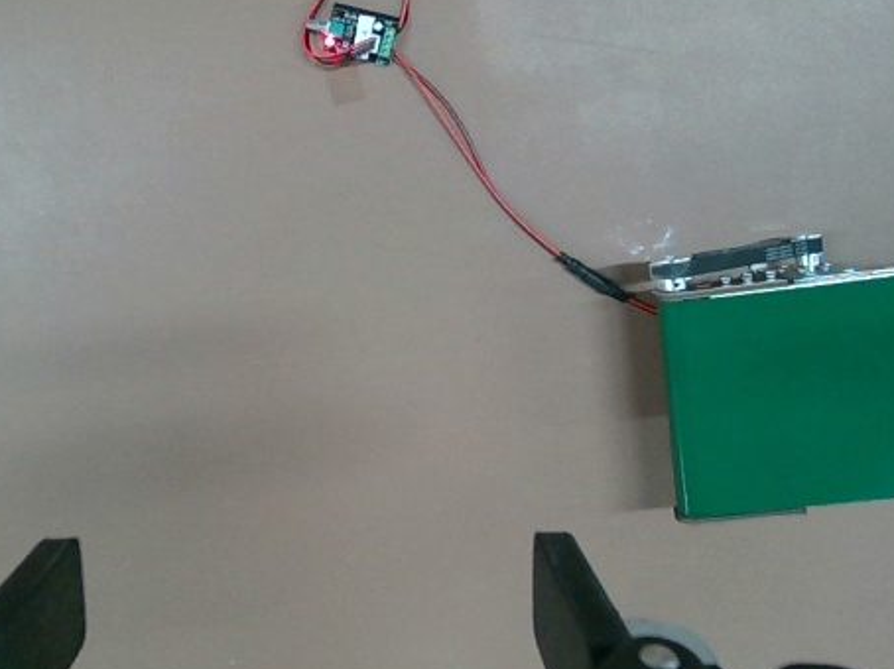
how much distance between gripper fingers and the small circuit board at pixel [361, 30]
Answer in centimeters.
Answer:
44 centimeters
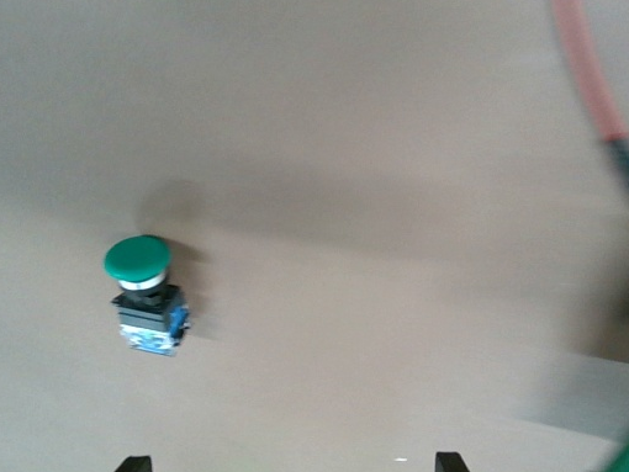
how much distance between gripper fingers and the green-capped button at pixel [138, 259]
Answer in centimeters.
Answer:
18 centimeters
